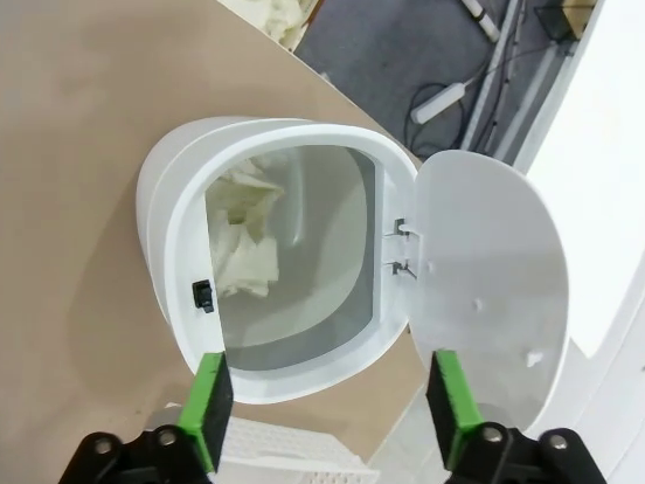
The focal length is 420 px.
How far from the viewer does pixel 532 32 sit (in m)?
1.66

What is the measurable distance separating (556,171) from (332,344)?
1.425 feet

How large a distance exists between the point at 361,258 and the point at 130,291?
0.541 ft

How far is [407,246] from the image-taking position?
218 millimetres

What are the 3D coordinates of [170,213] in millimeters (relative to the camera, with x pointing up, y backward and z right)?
(11, -154, -58)

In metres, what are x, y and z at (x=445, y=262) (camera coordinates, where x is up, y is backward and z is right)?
(-0.009, -0.182, 0.054)

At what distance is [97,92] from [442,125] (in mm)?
1481

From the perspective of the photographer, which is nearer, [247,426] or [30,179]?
[30,179]

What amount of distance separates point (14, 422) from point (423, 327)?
1.053 ft

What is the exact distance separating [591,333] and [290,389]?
2.598 feet

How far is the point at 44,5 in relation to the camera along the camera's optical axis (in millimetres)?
196

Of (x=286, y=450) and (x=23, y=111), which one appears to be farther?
(x=286, y=450)

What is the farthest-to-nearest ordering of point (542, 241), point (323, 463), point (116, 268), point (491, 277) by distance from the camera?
1. point (323, 463)
2. point (116, 268)
3. point (491, 277)
4. point (542, 241)

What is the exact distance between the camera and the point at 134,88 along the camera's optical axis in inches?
9.62

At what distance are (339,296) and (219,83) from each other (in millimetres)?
164

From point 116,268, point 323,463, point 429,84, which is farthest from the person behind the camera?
point 429,84

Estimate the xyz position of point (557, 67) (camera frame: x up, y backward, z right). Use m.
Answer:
(0.885, -1.780, 1.173)

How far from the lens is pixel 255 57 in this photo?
27.6cm

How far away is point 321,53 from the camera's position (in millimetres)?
1224

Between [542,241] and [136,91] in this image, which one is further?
[136,91]

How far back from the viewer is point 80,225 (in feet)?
0.83

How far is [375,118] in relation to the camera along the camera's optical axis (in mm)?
1390

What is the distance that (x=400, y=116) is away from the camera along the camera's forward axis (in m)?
1.43
